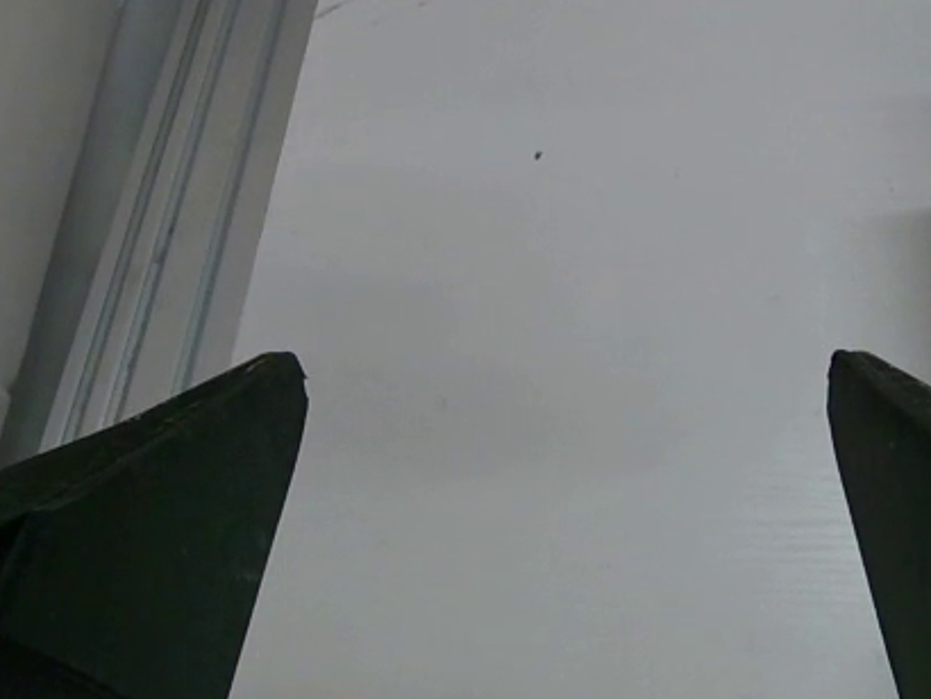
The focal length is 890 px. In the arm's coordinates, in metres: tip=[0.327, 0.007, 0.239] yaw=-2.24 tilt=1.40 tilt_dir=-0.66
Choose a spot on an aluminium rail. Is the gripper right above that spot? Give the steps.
Aluminium rail: pixel (200, 173)
Where the gripper would land: (617, 597)
Gap right in the image ≈ -0.217 m
Gap up in the image ≈ 0.216 m
Image right, in the arm's axes = (cos(yaw), sin(yaw)) = (cos(-2.24), sin(-2.24)) = (-0.620, -0.784)
Image up, in the arm's axes = (-sin(yaw), cos(yaw)) = (0.784, -0.620)
Move = gap right · image right + gap up · image up = -0.217 · (-0.620, -0.784) + 0.216 · (0.784, -0.620) = (0.304, 0.036) m
New position = tip + move = (0.327, 0.007) + (0.304, 0.036) = (0.631, 0.043) m
Distance to move = √(0.304² + 0.036²) = 0.306 m
Lined up (within 0.02 m)? 0.306 ≥ 0.02, so no
